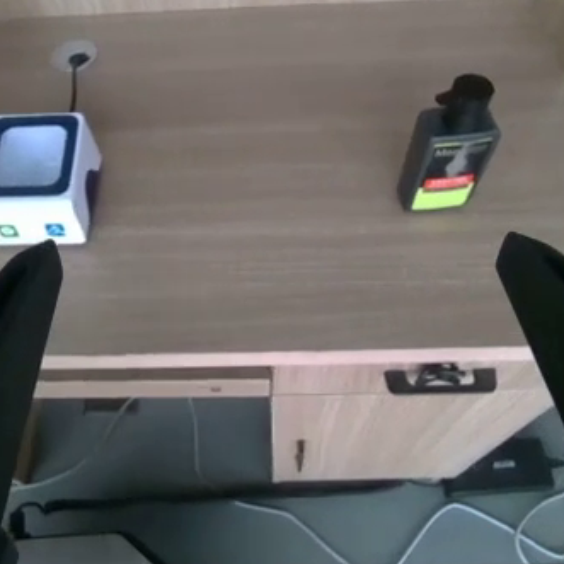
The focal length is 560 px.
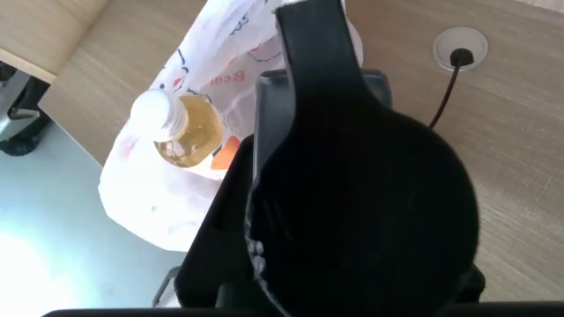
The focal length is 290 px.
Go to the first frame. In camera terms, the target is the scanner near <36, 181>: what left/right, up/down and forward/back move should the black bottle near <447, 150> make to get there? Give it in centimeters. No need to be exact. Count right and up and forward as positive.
[-35, -2, 5]
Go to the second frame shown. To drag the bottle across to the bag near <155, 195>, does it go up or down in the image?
down
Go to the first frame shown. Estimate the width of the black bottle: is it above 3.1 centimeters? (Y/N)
Y
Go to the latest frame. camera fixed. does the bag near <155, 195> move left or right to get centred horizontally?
right
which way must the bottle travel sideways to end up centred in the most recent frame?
right
